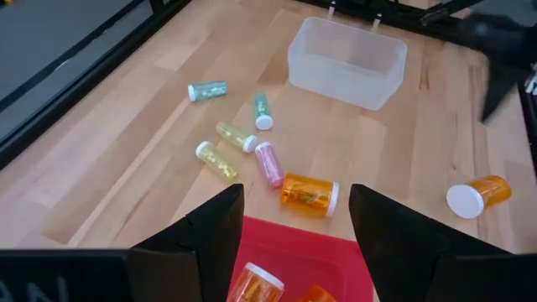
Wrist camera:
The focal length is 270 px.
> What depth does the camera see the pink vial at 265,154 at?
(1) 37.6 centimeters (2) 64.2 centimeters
1
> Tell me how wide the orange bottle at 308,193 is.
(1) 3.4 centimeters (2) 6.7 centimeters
2
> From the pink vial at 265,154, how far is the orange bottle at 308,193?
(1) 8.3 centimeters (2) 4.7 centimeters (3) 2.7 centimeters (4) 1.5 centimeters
1
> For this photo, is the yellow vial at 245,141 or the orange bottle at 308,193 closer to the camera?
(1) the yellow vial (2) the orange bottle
2
